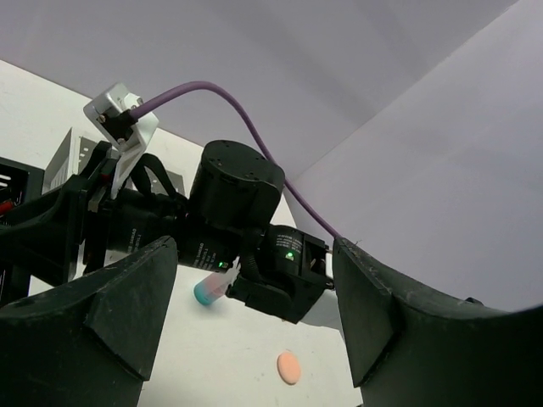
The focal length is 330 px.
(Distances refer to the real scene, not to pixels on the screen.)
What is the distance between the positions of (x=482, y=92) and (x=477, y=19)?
0.630ft

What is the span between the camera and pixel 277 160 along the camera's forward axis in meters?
1.069

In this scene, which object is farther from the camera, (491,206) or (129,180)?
(491,206)

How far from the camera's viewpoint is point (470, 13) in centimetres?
82.2

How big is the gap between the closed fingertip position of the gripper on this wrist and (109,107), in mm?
149

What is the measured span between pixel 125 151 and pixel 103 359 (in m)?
0.189

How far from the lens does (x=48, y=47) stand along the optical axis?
604 millimetres

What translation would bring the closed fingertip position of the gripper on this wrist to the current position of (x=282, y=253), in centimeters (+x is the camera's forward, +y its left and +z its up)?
(14.2, -2.1, -2.5)

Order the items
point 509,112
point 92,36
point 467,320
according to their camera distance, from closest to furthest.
point 467,320, point 92,36, point 509,112

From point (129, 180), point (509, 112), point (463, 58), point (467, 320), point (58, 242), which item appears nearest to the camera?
point (467, 320)

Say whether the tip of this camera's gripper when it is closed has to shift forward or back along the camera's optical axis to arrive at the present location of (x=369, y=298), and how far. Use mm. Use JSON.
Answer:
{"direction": "back", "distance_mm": 56}

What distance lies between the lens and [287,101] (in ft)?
2.888

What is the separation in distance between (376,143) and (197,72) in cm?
56.2

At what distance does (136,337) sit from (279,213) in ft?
3.020

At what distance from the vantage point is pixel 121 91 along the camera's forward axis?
0.240m

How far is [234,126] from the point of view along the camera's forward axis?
2.955ft

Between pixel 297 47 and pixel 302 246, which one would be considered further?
pixel 297 47

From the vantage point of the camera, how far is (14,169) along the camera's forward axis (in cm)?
36.0

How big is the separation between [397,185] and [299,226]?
0.342 m

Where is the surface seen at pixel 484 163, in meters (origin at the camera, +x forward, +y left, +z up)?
(0.794, -0.527, 0.105)

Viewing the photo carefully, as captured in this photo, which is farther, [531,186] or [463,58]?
[463,58]

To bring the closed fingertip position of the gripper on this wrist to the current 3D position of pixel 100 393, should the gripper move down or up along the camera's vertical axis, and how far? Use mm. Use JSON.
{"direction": "down", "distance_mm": 31}

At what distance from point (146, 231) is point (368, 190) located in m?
0.822

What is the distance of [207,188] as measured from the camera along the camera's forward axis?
0.813ft

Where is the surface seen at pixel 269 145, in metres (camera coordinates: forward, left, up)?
(1.000, -0.013, 0.184)

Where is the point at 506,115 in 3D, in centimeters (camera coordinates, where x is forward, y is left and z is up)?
(78.4, -57.4, 21.7)

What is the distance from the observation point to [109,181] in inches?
9.93
